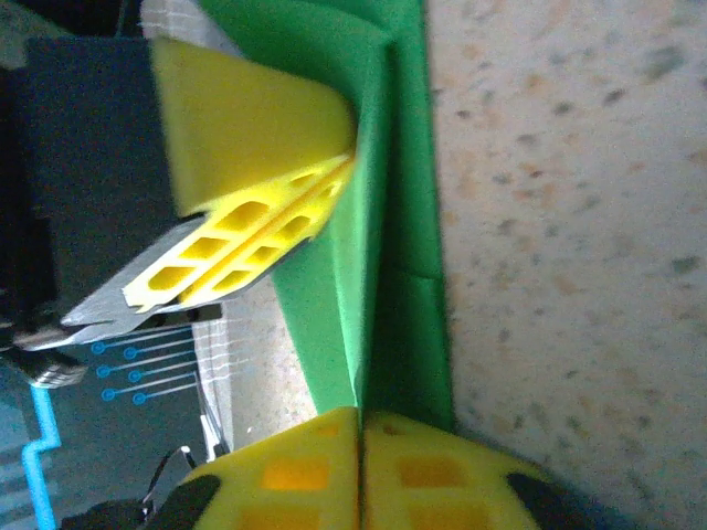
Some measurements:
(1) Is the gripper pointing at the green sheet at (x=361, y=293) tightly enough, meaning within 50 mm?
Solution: Yep.
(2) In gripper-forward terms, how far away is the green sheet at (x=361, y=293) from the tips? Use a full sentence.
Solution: Along where the gripper points, the separation between its tips and the green sheet at (x=361, y=293) is 13 mm.
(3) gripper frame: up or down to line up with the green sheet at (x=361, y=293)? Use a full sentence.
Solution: In the tool frame, the vertical direction toward the green sheet at (x=361, y=293) is up.
